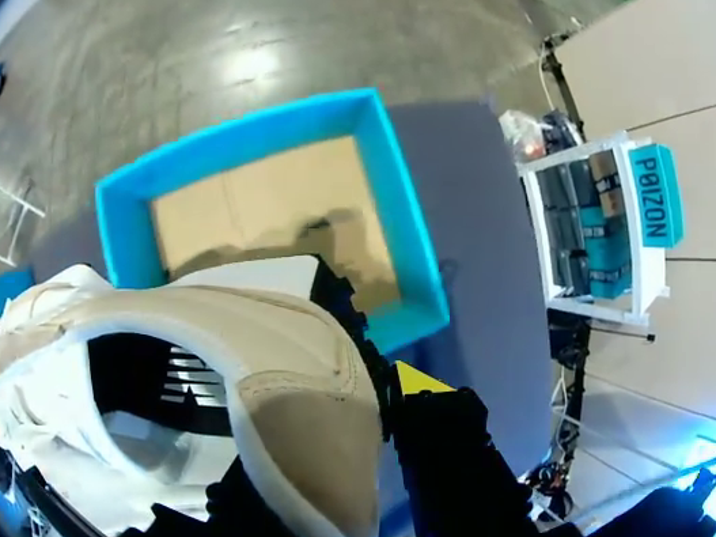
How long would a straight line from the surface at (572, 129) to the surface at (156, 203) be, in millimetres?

about 1746 millimetres

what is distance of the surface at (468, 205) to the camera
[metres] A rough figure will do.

about 0.48 metres

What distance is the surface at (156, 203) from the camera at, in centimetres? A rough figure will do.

about 37 centimetres

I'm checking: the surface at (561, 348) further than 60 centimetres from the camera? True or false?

true

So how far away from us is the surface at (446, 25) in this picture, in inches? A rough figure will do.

about 50 inches

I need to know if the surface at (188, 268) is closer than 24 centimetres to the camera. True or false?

false

